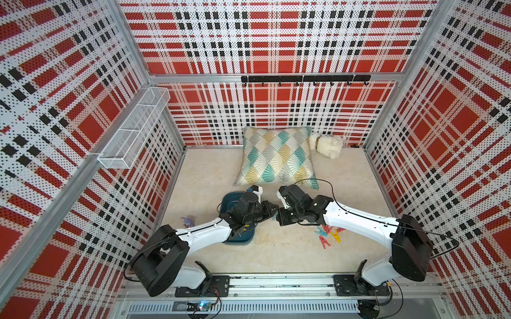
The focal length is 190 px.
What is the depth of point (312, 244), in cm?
85.1
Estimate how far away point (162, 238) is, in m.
0.449
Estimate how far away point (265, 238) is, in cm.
86.8
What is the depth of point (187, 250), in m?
0.438
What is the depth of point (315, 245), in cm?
84.9
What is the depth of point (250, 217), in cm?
70.7
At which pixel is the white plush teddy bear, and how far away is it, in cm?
(326, 147), 112.5 cm
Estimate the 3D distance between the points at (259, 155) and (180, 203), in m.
0.473
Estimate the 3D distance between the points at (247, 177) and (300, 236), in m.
0.368
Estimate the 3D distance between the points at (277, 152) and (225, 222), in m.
0.468
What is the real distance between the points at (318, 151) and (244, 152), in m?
0.446
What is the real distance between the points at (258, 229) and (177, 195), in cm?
46.6
